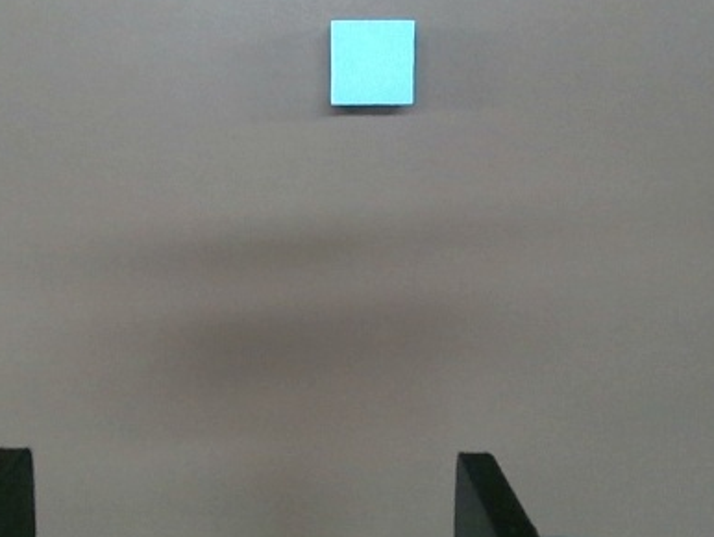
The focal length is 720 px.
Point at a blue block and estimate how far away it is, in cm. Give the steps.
Position in the image: (370, 49)
Endpoints: (373, 21), (373, 104)
Span in the image = 104 - 21 = 83 px
True span ≈ 6.0 cm
Distance from the camera = focal length * true span / span in the image = 720 * 6.0 / 83 = 52.0 cm
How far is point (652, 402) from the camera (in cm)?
61.1
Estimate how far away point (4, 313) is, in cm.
61.0
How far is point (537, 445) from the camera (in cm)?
62.1
